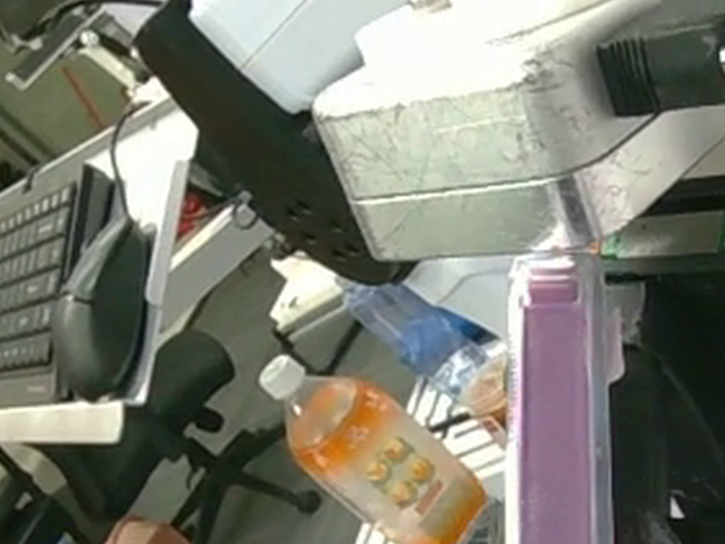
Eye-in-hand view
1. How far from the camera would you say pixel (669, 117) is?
0.131 m
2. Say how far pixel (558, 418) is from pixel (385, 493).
0.749 m
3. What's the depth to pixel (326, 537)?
2.763 m
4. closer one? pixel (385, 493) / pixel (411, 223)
pixel (411, 223)
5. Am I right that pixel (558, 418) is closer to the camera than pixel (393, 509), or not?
yes
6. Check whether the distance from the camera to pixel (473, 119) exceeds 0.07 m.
yes
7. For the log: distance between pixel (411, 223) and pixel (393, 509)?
0.736 m
